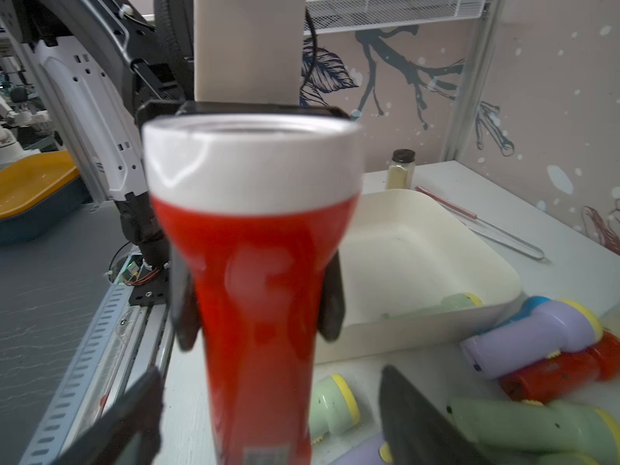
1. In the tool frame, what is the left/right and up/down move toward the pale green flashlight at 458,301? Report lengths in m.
right: 0.232, down: 0.133
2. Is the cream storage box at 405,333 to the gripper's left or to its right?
right
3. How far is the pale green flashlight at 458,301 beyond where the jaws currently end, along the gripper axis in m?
0.195
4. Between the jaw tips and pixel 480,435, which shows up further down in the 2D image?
pixel 480,435
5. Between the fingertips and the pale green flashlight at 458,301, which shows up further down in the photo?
the fingertips
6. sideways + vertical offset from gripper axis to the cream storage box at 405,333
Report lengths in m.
right: 0.150, down: 0.143
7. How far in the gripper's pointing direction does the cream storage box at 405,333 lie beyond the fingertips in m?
0.155
